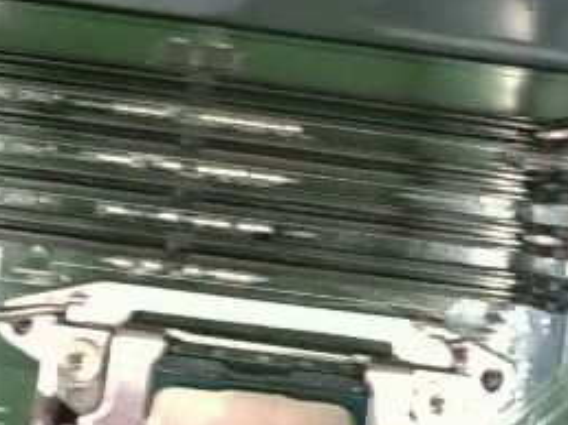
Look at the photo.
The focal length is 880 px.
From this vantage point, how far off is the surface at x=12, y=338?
about 0.17 meters
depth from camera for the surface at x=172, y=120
about 0.17 meters
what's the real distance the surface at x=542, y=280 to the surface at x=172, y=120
about 0.08 meters
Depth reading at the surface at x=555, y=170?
about 0.18 meters
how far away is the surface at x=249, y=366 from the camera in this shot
about 0.17 meters
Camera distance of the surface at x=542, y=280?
about 0.18 meters
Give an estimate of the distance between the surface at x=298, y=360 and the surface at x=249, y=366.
about 0.01 meters
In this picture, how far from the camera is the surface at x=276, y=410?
about 0.17 meters
